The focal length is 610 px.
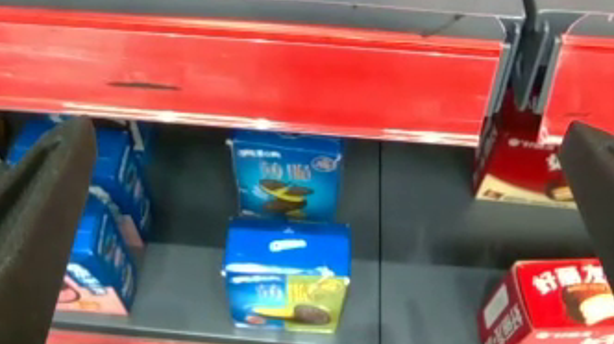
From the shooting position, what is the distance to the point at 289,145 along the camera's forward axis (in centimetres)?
52.1

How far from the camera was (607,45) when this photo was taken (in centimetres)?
20.2

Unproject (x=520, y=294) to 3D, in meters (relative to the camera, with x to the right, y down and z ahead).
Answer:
(0.169, 0.098, 0.488)

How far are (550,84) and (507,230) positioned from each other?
1.464 feet

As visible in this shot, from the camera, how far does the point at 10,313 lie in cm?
8.5

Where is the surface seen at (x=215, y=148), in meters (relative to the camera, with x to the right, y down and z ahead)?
(-0.102, -0.026, 0.667)

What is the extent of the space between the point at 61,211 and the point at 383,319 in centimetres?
51.5

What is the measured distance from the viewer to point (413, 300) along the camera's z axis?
1.954 ft

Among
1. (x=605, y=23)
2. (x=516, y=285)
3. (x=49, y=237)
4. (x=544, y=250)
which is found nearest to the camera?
(x=49, y=237)

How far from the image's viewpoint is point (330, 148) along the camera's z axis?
0.52m

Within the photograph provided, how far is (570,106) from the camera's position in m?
0.22

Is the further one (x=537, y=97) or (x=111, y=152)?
(x=111, y=152)

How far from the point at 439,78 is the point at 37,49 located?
14.4 cm

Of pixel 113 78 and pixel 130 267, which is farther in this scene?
pixel 130 267

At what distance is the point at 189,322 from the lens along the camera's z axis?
0.57m

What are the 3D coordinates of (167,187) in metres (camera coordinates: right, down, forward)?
(-0.150, 0.016, 0.644)

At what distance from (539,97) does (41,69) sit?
18.2 cm

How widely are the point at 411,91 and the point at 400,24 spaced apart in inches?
0.96

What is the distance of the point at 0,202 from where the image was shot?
0.09 m

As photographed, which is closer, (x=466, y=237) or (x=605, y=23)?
(x=605, y=23)

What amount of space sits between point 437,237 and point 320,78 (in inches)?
17.49

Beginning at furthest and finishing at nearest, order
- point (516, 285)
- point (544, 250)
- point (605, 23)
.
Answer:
point (544, 250), point (516, 285), point (605, 23)

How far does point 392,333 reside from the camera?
57.9cm
